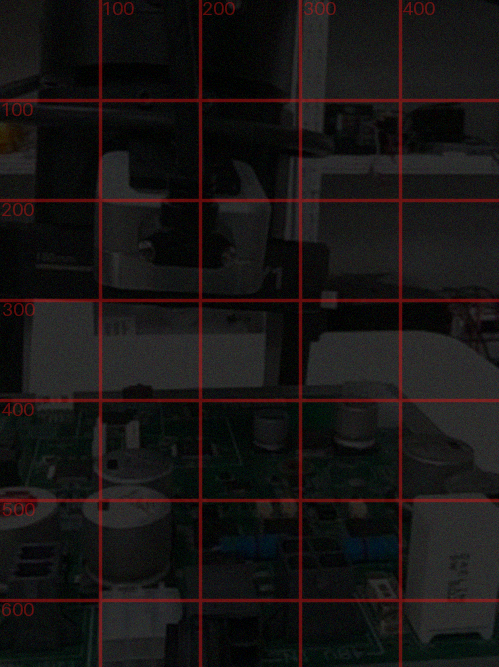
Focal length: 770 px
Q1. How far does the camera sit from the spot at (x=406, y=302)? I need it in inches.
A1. The spot at (x=406, y=302) appears at a camera distance of 100.9 inches.

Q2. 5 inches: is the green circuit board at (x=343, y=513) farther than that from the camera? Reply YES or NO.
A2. YES

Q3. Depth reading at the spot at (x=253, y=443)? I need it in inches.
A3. The z-distance from the camera to the spot at (x=253, y=443) is 8.9 inches.

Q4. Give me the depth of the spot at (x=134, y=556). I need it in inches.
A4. The spot at (x=134, y=556) appears at a camera distance of 6.1 inches.

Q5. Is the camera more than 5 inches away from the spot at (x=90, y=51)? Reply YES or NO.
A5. YES

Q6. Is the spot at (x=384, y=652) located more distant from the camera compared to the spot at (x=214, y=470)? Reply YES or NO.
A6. NO

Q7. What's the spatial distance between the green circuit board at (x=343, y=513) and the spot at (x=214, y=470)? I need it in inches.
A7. As the crow flies, the green circuit board at (x=343, y=513) to the spot at (x=214, y=470) is 1.6 inches.

